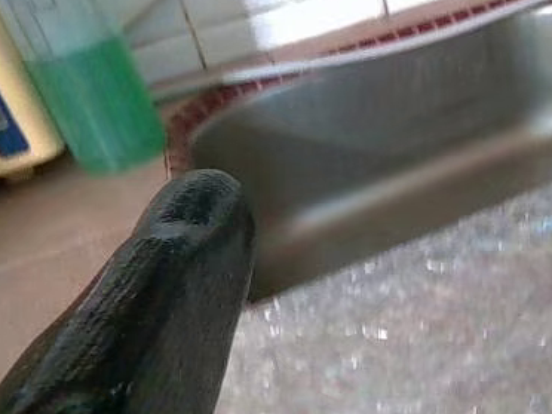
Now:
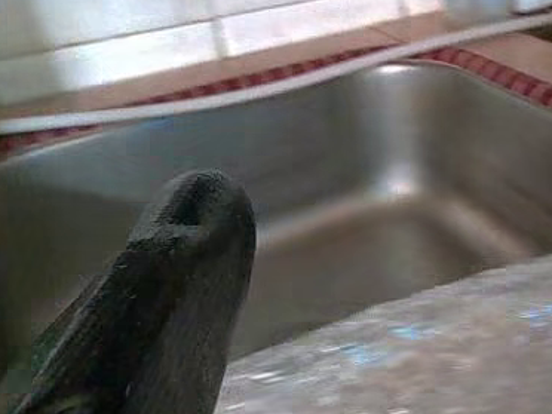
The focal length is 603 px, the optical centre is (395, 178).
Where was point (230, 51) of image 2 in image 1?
[393, 6]
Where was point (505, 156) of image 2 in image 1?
out of view
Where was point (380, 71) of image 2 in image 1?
[537, 13]
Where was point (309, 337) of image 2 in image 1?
out of view
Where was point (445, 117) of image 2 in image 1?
out of view
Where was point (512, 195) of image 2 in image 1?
out of view
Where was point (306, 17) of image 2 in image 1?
out of view
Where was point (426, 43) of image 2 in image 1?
out of view
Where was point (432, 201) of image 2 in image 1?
out of view
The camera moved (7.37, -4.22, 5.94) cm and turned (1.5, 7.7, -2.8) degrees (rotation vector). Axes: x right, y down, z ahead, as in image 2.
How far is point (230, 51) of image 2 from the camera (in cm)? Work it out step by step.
Match in image 1: (393, 6)
Lens distortion: small
With the camera's turn undone = (393, 6) rotated by (-1.5, -7.7, 2.8) degrees = (320, 20)
Shift in x = 320 − 230 = 90 px
Pixels from centre = 320 − 395 = -75 px
Depth = (focal length × move right − pixels from centre × move ahead) / shift = (603 × 7.37 − (-75) × 5.94) / 90 = (4444.11 − (-445.5)) / 90 = 4889.61 / 90 = 54.3 cm
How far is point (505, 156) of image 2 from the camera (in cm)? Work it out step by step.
Match in image 1: out of view, so can't triangulate
Depth ≈ 46.0 cm
